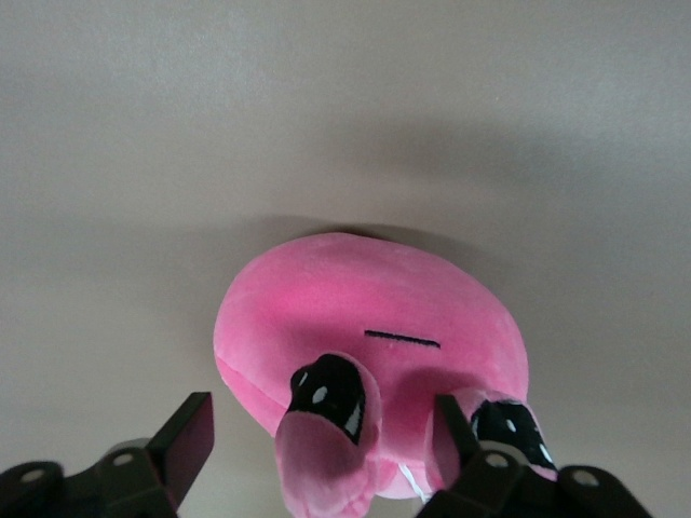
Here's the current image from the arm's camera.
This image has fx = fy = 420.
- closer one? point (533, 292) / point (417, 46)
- point (417, 46)
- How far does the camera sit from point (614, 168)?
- about 290 mm
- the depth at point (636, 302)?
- about 329 mm
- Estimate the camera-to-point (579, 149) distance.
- about 286 mm
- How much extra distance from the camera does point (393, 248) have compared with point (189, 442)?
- about 120 mm
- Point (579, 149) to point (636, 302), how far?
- about 137 mm
